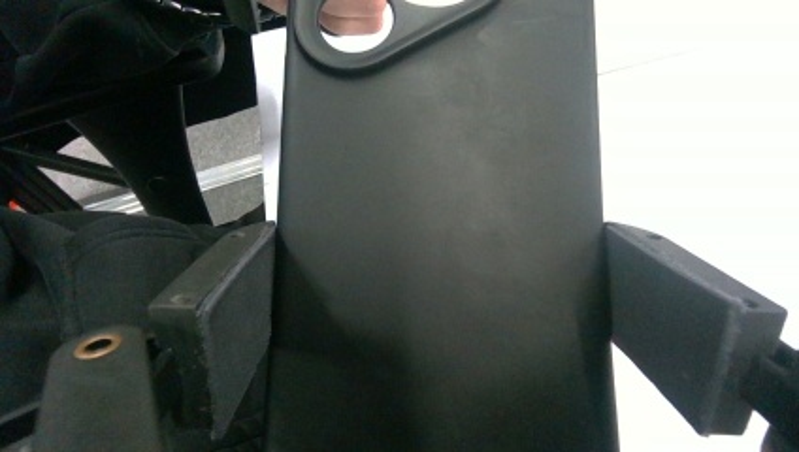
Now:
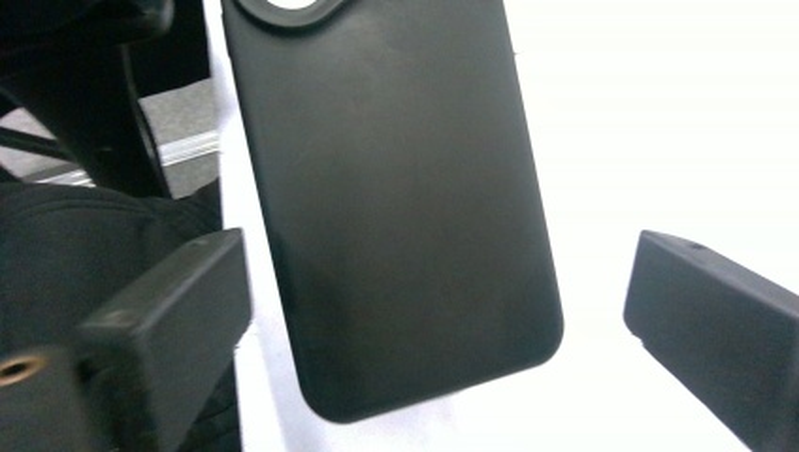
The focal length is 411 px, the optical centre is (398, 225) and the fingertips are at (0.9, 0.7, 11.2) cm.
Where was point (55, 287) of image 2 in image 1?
[122, 310]
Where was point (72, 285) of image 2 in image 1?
[135, 308]
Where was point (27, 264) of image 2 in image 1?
[99, 288]
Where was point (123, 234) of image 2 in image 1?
[177, 260]
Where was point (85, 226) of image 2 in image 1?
[147, 253]
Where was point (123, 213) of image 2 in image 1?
[177, 240]
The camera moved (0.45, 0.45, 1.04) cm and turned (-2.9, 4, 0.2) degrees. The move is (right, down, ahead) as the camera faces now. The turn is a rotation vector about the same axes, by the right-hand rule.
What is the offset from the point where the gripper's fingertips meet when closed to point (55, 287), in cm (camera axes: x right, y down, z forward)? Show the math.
Match in image 1: (122, 310)
Lens distortion: small
With the camera's turn undone = (122, 310) rotated by (2.9, -4, -0.2) degrees = (81, 293)
Disparity in x = 81 - 55 = 26 px
Pixels from centre = 81 - 398 = -317 px
Depth = (focal length * move right - pixels from centre * move ahead) / disparity = (411 * 0.45 - (-317) * 1.04) / 26 = (184.95 - (-329.68)) / 26 = 514.63 / 26 = 19.8 cm
Right of the camera ~ -16.7 cm
Down from the camera ~ 3.0 cm
Offset = (right, down, depth) - fingertips = (-16.7, 3.0, 19.8) - (0.9, 0.7, 11.2) = (-17.6, 2.3, 8.6) cm
Would closing now pinch that exact spot? no
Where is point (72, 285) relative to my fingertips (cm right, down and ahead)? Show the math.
Match in image 1: (135, 308)
Lens distortion: small
With the camera's turn undone = (135, 308) rotated by (2.9, -4, -0.2) degrees = (96, 291)
Disparity in x = 96 - 72 = 24 px
Pixels from centre = 96 - 398 = -302 px
Depth = (focal length * move right - pixels from centre * move ahead) / disparity = (411 * 0.45 - (-302) * 1.04) / 24 = (184.95 - (-314.08)) / 24 = 499.03 / 24 = 20.8 cm
Right of the camera ~ -16.7 cm
Down from the camera ~ 3.1 cm
Offset = (right, down, depth) - fingertips = (-16.7, 3.1, 20.8) - (0.9, 0.7, 11.2) = (-17.6, 2.4, 9.6) cm
Would closing now pinch that exact spot? no
